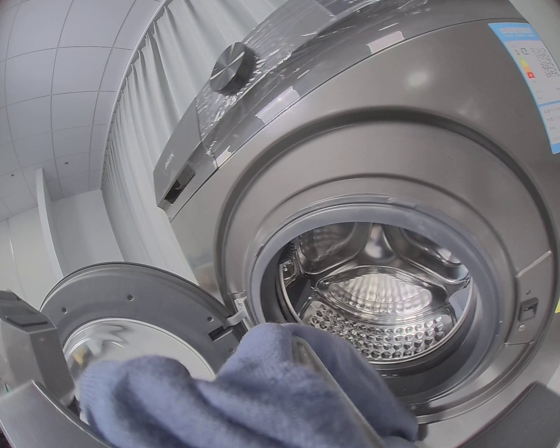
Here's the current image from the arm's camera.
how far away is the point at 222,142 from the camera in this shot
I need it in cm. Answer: The point at 222,142 sits about 19.8 centimetres away.
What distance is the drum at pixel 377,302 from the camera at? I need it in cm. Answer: That's 44.0 centimetres.
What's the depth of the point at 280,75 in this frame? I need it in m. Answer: 0.139 metres from the camera.
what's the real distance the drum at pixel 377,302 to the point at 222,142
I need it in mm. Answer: 518 millimetres
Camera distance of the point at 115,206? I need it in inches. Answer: Roughly 89.1 inches.
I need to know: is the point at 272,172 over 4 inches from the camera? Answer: yep
